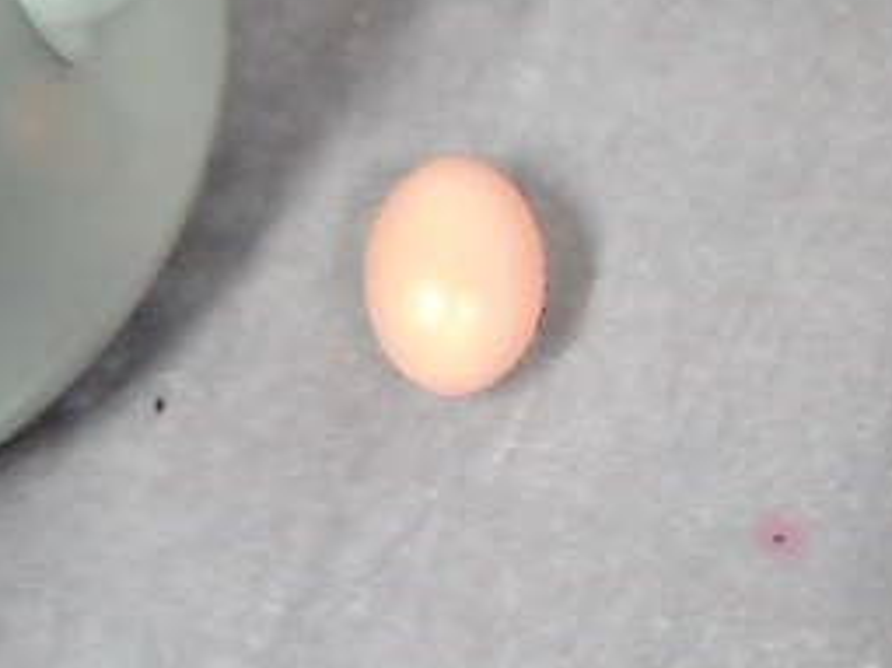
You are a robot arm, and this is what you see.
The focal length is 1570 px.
Looking at the egg at (456, 274), how wide is it? Tell me briefly. 42 mm, roughly.
How far away does the egg at (456, 274) sit from the point where this was shot? Tell me briefly. The depth is 358 mm.
